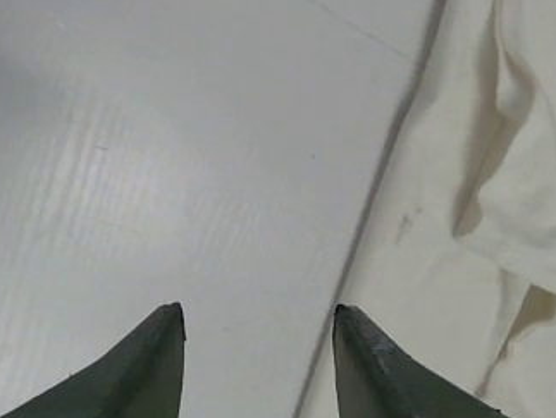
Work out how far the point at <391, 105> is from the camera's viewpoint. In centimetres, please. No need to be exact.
30
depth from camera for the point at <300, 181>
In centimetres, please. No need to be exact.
28
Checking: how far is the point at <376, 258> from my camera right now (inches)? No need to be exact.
12
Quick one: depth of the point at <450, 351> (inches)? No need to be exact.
14
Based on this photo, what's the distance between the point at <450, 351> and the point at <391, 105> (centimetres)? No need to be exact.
14
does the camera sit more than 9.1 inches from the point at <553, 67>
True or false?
true
